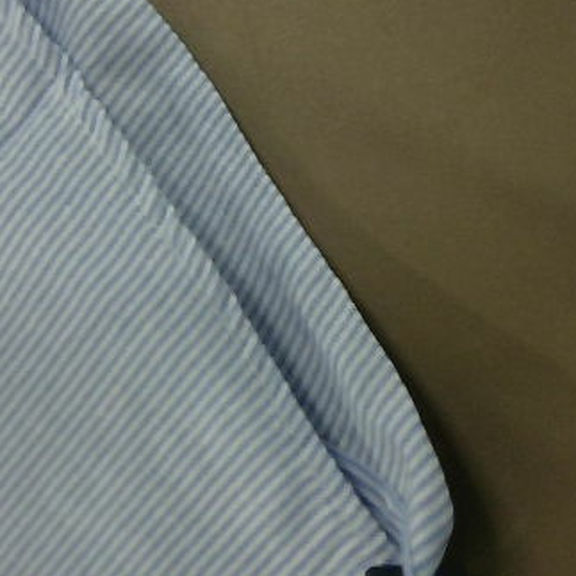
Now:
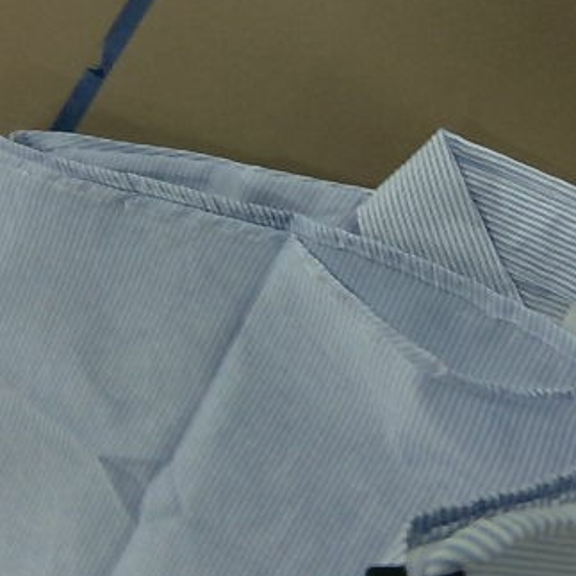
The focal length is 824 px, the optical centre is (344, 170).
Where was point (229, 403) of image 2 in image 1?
out of view
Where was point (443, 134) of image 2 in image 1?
out of view
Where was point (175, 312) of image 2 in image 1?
out of view
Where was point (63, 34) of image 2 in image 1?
out of view
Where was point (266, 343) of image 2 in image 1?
out of view
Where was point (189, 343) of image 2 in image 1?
out of view
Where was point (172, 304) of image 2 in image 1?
out of view
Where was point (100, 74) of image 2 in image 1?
out of view
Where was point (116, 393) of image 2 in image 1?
out of view
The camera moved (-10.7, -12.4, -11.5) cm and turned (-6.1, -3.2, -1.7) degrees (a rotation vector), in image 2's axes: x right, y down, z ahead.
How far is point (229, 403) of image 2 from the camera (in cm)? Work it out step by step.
In image 1: out of view, so can't triangulate
Depth ~ 31.4 cm
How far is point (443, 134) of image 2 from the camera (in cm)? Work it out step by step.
In image 1: out of view, so can't triangulate
Depth ~ 30.1 cm
